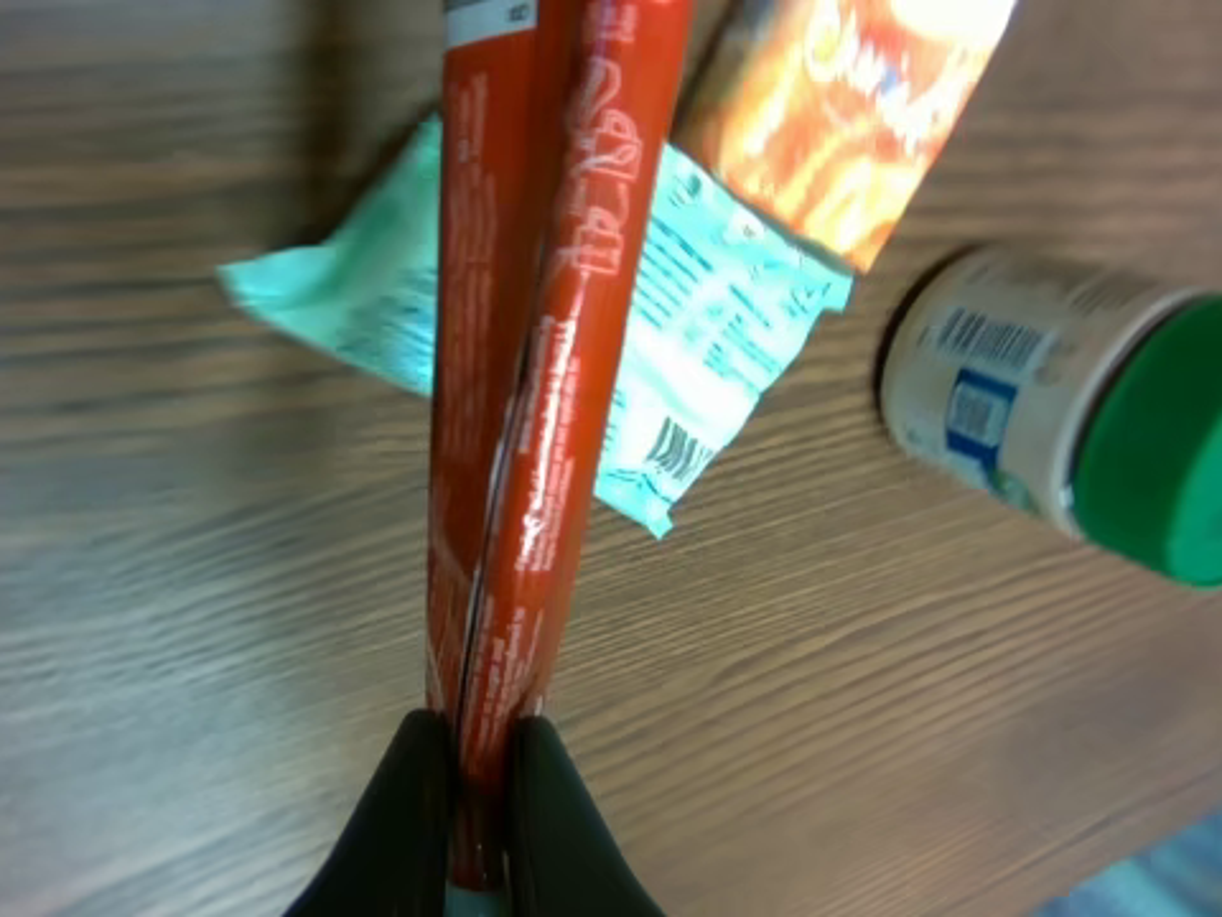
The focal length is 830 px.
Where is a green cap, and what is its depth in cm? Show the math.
Pixel: (1200, 447)
Endpoints: (1192, 301), (1192, 584)
Size in the image = 584 − 301 = 283 px
True size ≈ 6.4 cm
Depth = focal length × true size ÷ size in the image = 830 × 6.4 ÷ 283 = 18.8 cm
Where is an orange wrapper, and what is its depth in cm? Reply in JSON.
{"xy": [856, 103], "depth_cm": 17.0}
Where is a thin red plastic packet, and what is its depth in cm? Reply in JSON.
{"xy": [525, 383], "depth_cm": 8.3}
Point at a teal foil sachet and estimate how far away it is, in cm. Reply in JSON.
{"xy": [703, 304], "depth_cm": 17.6}
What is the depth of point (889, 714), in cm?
32.3
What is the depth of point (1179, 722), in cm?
44.9
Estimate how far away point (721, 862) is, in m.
0.316
